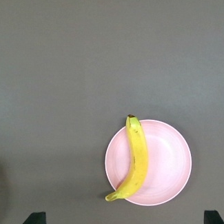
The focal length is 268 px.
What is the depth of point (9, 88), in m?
0.631
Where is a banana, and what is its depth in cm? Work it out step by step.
Pixel: (135, 158)
Edge pixels: (122, 199), (142, 126)
Apparent size = √((142 - 122)² + (199 - 126)²) = 76 px
Real size ≈ 16.5 cm
Depth = focal length × real size / apparent size = 268 × 16.5 / 76 = 58.2 cm
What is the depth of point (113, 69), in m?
0.627
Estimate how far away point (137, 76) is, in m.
0.626
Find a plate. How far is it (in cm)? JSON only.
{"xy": [167, 165], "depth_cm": 61.9}
